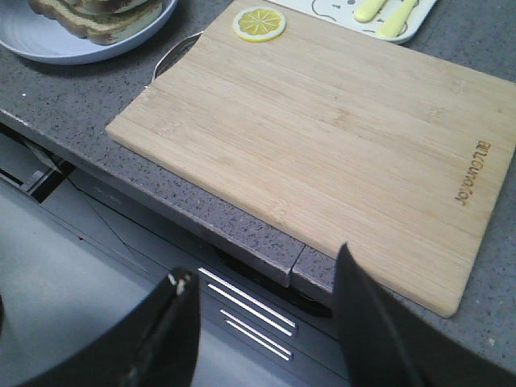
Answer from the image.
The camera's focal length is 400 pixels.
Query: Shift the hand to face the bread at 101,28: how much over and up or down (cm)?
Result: 17.5 cm left and 7.7 cm up
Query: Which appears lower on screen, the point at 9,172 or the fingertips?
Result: the fingertips
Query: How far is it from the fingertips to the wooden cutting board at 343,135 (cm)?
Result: 26.3 cm
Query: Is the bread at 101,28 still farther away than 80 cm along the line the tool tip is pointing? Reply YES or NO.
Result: NO
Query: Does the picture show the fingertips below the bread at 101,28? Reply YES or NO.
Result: YES
